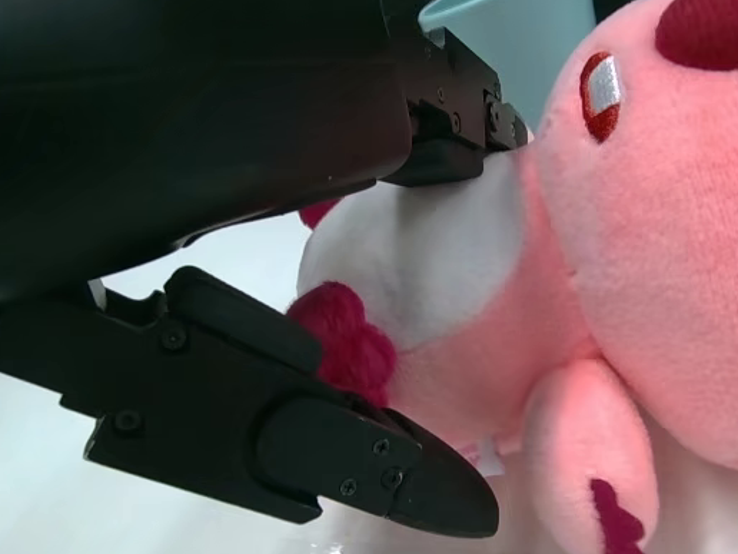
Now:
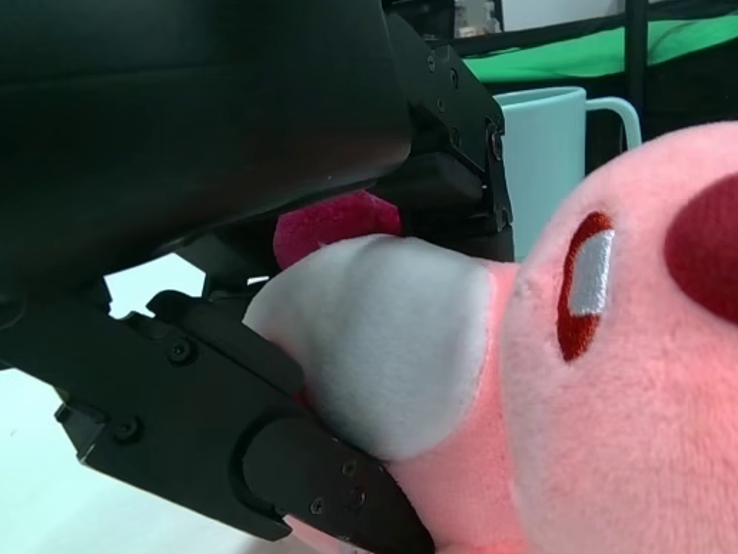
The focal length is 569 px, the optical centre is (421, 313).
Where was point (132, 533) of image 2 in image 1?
hidden
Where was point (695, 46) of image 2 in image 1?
out of view
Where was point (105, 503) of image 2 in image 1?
hidden
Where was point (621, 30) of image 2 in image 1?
out of view
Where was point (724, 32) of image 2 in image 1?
out of view
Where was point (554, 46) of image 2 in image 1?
out of view
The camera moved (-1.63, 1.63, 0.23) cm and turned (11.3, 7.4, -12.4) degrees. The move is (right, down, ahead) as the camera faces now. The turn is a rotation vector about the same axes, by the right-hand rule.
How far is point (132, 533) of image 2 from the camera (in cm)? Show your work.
In image 1: hidden, so can't triangulate
Depth by eye ≈ 18.1 cm
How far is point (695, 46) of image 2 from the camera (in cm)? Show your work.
In image 1: out of view, so can't triangulate
Depth by eye ≈ 62.5 cm
